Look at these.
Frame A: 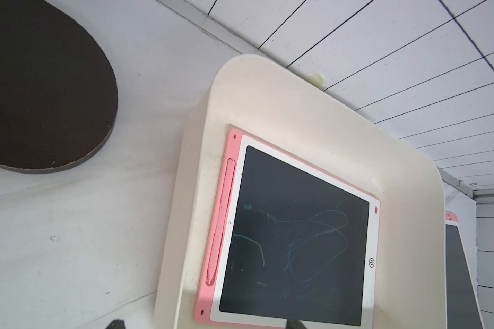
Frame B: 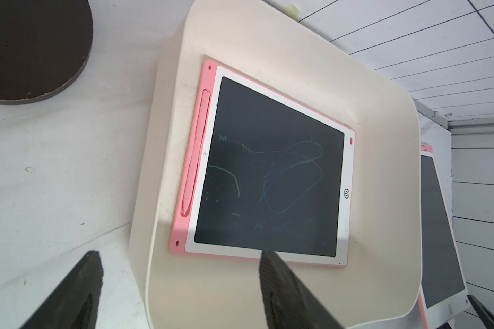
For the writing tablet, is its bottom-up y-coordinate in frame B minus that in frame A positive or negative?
positive
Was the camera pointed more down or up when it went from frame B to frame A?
up
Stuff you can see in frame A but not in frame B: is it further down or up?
up
